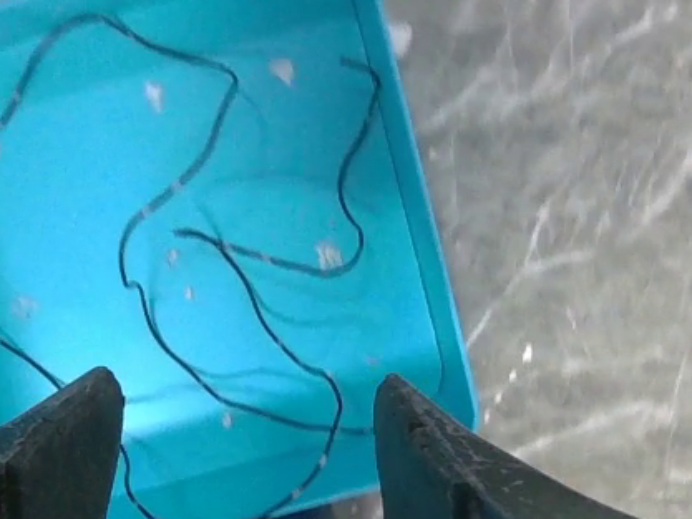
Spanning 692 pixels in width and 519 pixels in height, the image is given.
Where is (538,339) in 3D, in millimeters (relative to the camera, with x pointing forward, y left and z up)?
(298, -77, -33)

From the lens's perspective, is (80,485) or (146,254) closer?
(80,485)

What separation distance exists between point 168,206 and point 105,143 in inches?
1.33

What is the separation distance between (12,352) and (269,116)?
138 millimetres

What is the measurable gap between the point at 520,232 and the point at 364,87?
8.4cm

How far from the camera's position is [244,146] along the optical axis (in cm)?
27.6

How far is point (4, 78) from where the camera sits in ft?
0.863

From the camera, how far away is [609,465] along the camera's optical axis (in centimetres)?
30.7

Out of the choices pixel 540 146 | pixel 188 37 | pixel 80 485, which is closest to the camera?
pixel 80 485

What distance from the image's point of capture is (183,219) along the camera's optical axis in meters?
0.276

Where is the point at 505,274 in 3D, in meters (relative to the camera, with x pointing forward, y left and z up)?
(0.294, -0.063, -0.006)

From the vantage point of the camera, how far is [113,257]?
0.901ft

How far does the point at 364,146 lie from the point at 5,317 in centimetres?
15.6

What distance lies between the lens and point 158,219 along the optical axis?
0.902 ft

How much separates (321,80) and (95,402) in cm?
18.4

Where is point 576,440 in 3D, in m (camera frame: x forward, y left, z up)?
(0.305, -0.095, -0.076)

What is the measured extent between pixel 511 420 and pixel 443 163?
0.358ft

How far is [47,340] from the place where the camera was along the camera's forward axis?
274mm

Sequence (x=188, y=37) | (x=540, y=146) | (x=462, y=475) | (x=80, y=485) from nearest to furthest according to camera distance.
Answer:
(x=462, y=475)
(x=80, y=485)
(x=188, y=37)
(x=540, y=146)

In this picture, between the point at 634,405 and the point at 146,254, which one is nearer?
the point at 146,254

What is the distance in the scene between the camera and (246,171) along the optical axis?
0.277 metres

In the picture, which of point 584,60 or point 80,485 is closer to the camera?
point 80,485

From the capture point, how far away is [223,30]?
0.886 feet
